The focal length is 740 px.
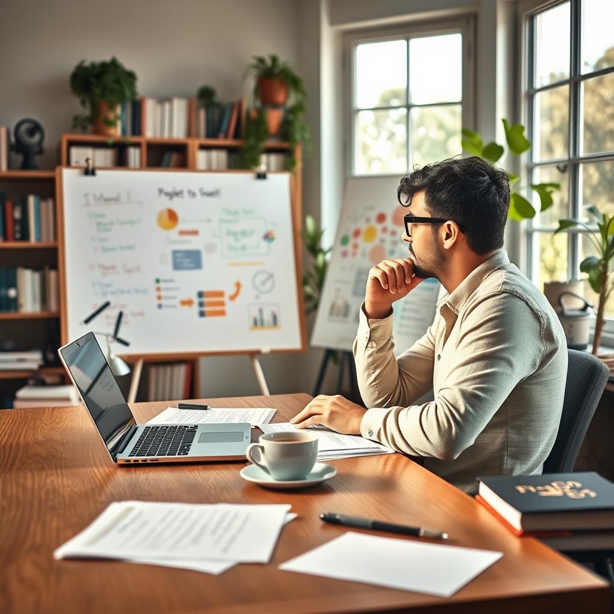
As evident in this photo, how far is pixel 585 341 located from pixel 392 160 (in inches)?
73.6

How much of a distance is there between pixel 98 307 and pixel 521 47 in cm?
239

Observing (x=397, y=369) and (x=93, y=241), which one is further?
(x=93, y=241)

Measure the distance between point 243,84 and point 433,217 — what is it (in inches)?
121

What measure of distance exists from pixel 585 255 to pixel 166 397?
236 centimetres

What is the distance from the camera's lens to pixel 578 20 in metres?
3.21

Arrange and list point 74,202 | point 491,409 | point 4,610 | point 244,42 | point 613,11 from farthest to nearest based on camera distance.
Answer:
point 244,42 > point 74,202 > point 613,11 > point 491,409 > point 4,610

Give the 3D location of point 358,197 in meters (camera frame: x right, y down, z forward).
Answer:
(0.27, -0.57, 3.86)

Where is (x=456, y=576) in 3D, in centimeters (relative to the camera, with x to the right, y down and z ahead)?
(17, 31, 86)

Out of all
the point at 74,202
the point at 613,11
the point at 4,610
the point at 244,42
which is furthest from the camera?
the point at 244,42

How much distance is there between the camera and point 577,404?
5.16 feet

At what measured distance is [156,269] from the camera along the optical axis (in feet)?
11.7

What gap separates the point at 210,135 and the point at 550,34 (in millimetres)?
1934

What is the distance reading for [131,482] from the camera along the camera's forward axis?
1256 mm

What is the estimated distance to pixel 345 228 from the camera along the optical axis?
3.88 meters

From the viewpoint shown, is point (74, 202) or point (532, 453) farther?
point (74, 202)

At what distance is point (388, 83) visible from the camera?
13.9ft

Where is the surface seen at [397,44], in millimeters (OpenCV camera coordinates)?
(512, -1478, 4164)

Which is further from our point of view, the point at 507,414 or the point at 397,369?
the point at 397,369

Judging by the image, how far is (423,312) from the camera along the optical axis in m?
3.51

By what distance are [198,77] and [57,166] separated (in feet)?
3.43

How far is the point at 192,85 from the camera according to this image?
14.4ft

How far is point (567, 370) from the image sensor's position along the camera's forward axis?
1.62 m
